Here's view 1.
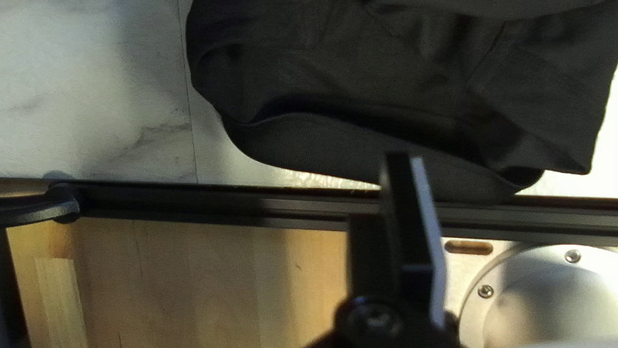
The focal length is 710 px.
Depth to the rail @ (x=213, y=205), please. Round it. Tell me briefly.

The rail @ (x=213, y=205) lies at roughly 17 in from the camera.

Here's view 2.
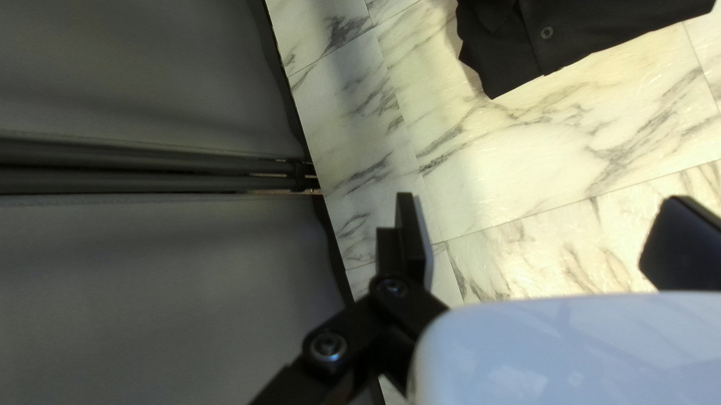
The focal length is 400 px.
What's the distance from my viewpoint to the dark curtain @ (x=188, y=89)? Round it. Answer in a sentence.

In camera coordinates, the dark curtain @ (x=188, y=89) has a depth of 19 in.

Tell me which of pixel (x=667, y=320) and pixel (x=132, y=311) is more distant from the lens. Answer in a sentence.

Checking pixel (x=667, y=320) against pixel (x=132, y=311), the farther from the camera turns out to be pixel (x=132, y=311).

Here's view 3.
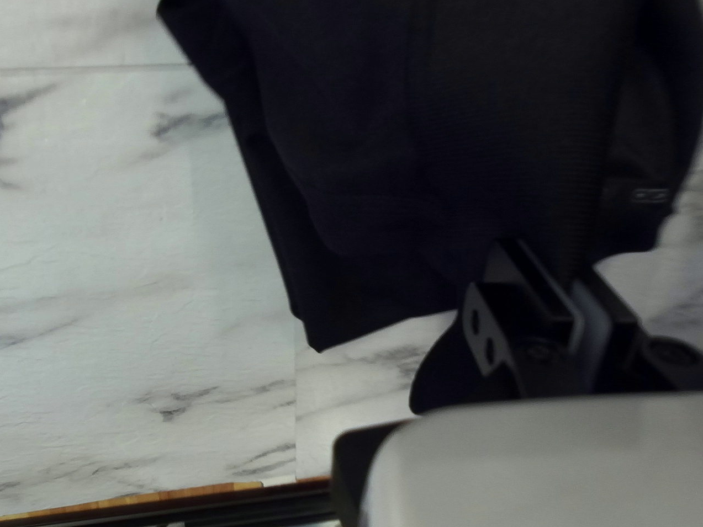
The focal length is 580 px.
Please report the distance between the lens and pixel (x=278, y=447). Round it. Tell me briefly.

Along the camera's viewing axis, pixel (x=278, y=447) is 15 in out.

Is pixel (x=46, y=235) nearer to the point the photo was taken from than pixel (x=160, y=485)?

yes

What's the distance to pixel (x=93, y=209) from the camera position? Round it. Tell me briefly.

The distance between the lens and pixel (x=93, y=209) is 11 in.

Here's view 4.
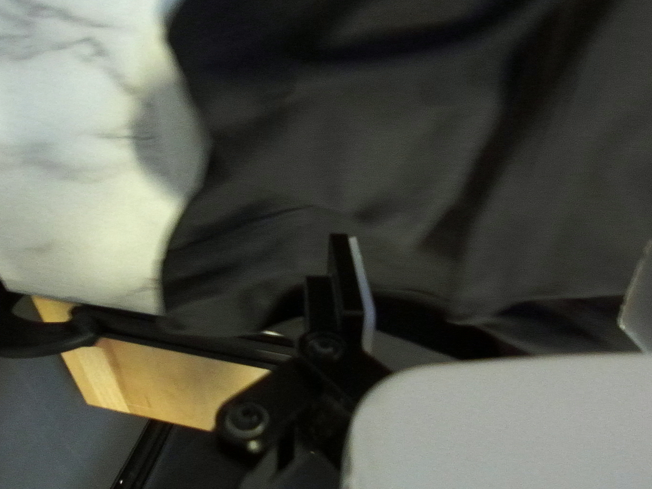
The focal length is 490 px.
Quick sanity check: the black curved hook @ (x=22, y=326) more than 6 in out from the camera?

yes

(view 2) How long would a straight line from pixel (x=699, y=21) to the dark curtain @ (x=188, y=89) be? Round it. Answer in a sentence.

The segment joining pixel (x=699, y=21) and the dark curtain @ (x=188, y=89) has a length of 22 in.

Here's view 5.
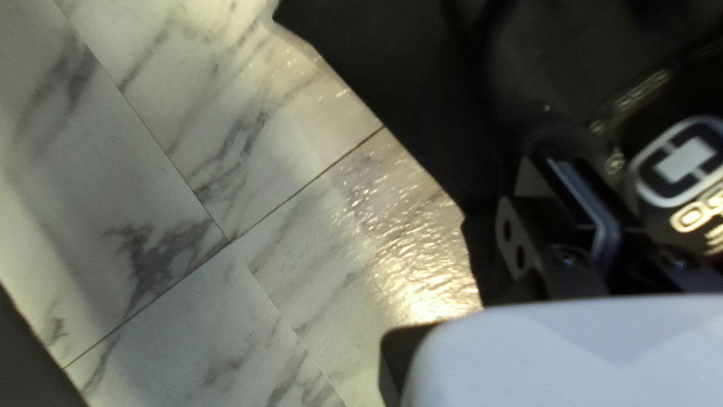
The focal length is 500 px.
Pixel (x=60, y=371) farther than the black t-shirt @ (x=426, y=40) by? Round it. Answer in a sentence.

Pixel (x=60, y=371) sits deeper in the scene than the black t-shirt @ (x=426, y=40), by 4 in.

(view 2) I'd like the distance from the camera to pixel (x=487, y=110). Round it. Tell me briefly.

The camera's distance to pixel (x=487, y=110) comes out to 20 in.

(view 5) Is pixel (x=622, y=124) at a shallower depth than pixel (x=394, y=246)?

yes

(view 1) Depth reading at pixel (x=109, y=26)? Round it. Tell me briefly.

The distance from the camera to pixel (x=109, y=26) is 17 in.

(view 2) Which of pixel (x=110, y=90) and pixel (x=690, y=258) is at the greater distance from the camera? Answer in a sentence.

From the camera's viewpoint, the farther of pixel (x=110, y=90) and pixel (x=690, y=258) is pixel (x=110, y=90).

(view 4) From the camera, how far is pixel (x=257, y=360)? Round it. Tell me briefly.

Pixel (x=257, y=360) lies at roughly 13 in from the camera.

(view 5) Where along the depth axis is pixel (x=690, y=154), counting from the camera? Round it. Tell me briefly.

Pixel (x=690, y=154) has a depth from the camera of 8 in.

